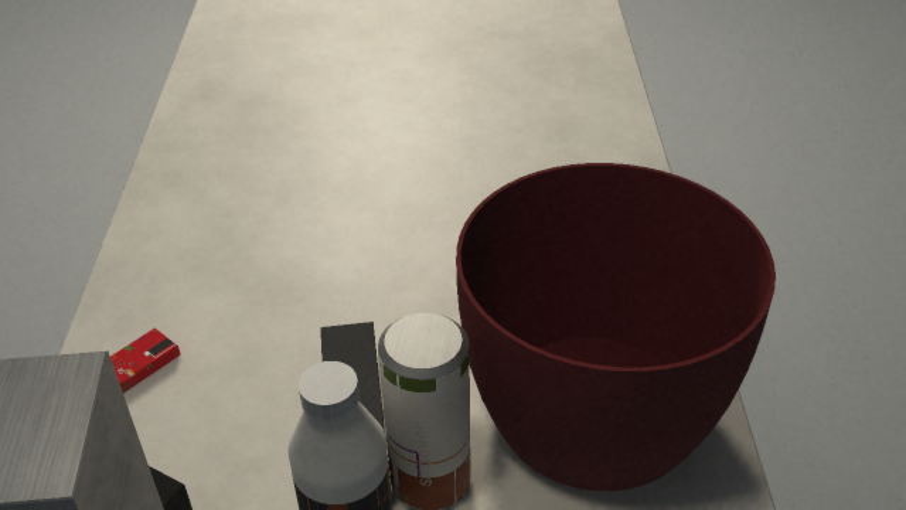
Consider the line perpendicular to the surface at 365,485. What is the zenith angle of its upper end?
90°
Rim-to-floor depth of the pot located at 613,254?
14.2 centimeters
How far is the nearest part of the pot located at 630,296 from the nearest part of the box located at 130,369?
22.8 centimeters
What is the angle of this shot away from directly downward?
49°
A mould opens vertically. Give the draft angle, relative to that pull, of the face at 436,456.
0°
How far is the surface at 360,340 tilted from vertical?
90°
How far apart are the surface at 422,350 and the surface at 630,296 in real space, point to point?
22.7 centimeters
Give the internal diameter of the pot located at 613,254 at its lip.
18.8 centimeters
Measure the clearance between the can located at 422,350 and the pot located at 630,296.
0.8 centimeters
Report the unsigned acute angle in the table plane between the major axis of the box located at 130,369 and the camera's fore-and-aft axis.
43°
